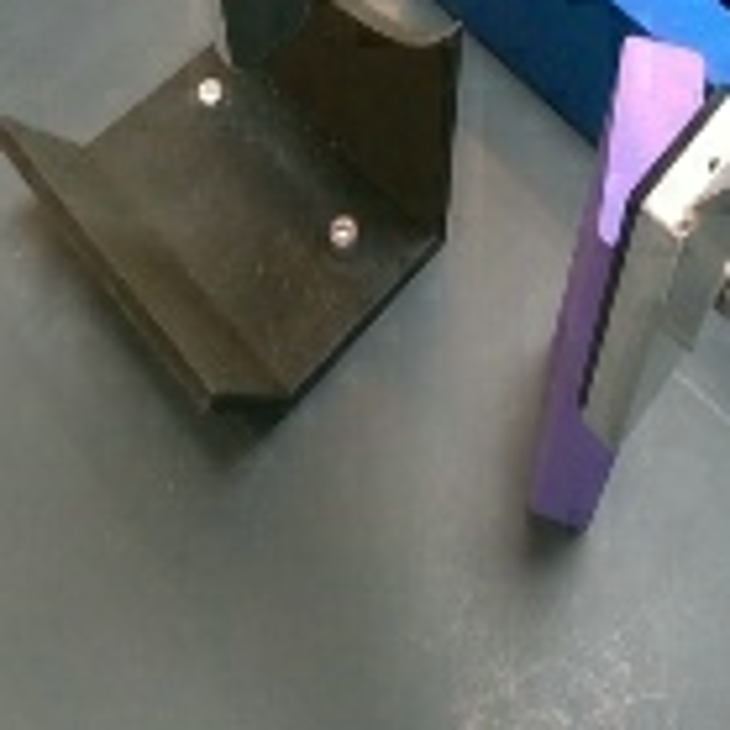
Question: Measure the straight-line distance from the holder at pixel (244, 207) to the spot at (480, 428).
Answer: 106 mm.

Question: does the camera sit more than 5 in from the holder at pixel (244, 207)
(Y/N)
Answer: Y.

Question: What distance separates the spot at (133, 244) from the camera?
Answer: 274 mm.

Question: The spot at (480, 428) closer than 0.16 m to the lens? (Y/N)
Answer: N.

